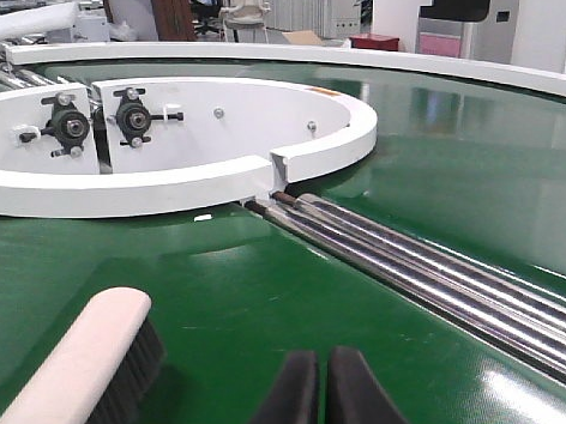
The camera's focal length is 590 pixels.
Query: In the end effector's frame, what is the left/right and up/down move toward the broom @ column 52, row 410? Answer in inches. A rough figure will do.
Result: 5 inches left and 4 inches down
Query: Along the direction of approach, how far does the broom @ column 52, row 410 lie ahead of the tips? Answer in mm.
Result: 120 millimetres
